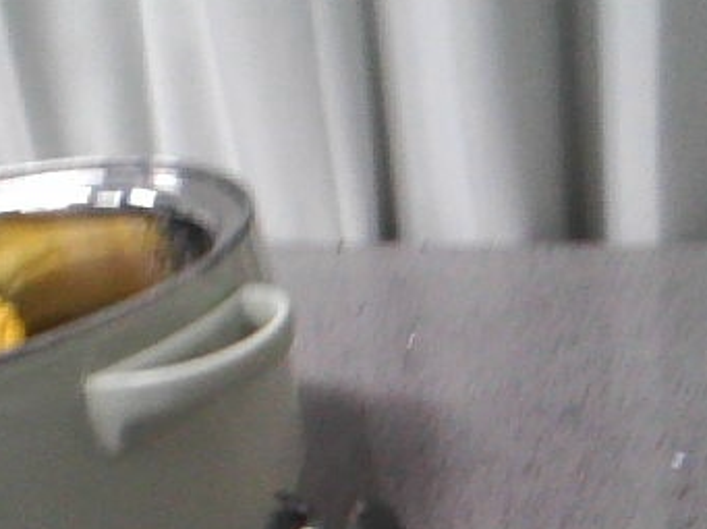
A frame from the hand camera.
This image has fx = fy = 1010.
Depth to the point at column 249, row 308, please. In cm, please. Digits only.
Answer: 32.5
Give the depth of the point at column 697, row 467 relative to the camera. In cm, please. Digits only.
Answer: 41.9
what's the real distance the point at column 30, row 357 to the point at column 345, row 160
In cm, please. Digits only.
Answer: 46.2
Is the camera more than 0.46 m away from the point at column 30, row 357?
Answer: no
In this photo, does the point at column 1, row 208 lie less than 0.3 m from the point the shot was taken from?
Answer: no
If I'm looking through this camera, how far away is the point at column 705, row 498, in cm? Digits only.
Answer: 39.9
